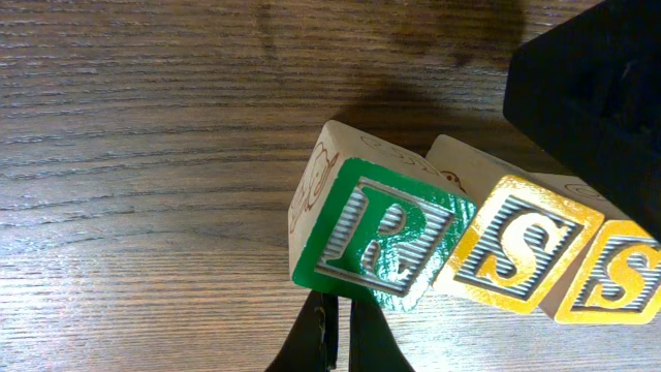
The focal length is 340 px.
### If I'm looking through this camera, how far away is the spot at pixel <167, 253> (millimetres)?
97 millimetres

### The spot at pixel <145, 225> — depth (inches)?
3.7 inches

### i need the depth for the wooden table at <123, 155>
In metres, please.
0.085 metres

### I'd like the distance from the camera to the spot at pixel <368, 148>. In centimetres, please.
7.1 centimetres

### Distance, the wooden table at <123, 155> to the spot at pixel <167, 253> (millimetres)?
31 millimetres

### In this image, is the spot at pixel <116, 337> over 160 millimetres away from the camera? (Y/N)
N

